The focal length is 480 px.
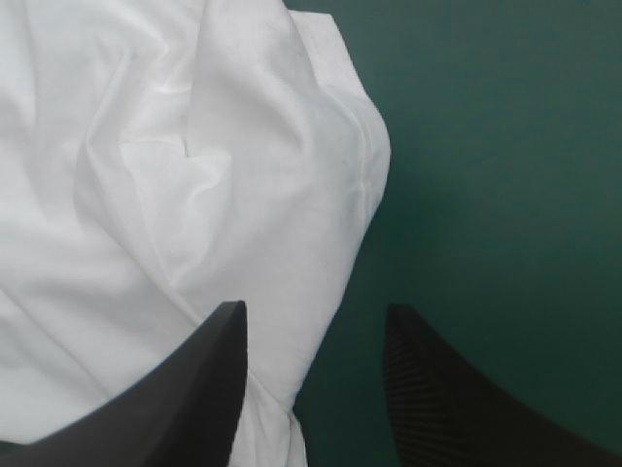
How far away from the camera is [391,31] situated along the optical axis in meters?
0.23

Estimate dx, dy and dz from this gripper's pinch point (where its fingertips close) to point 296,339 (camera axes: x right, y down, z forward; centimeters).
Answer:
(-0.7, 2.5, 9.3)

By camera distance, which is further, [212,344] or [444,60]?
[444,60]

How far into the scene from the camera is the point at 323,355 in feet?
0.82

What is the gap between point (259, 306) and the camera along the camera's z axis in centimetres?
21.4

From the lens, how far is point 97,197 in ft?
0.77

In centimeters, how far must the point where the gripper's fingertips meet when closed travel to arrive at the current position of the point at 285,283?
8.8

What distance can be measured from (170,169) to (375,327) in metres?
0.13

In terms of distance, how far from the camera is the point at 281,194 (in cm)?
19.7

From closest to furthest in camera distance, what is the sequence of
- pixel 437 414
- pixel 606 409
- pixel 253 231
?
pixel 437 414 < pixel 253 231 < pixel 606 409

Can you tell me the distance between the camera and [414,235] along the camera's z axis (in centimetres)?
23.7

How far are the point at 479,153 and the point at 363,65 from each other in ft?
0.23

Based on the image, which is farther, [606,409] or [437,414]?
[606,409]

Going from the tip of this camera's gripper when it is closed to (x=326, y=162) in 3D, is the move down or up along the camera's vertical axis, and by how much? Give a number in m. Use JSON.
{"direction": "up", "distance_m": 0.052}

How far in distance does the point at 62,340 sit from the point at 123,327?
31 mm

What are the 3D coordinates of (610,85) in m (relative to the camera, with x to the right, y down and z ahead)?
(0.135, -0.056, 0.217)

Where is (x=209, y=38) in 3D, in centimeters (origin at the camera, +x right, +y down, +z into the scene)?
(-4.1, -7.1, 19.9)

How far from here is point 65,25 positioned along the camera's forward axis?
243 mm

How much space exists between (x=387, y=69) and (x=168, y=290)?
0.14 m

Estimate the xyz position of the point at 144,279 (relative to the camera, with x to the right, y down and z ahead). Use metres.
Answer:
(-0.086, 0.036, 0.249)

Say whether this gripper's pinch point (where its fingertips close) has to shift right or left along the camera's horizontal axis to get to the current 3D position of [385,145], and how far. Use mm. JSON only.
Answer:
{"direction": "right", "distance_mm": 35}

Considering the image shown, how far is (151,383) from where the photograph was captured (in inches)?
3.20

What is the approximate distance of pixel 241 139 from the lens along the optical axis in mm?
225

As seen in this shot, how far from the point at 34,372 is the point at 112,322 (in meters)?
0.06

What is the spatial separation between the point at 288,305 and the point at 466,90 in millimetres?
129

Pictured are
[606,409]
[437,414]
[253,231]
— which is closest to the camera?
[437,414]
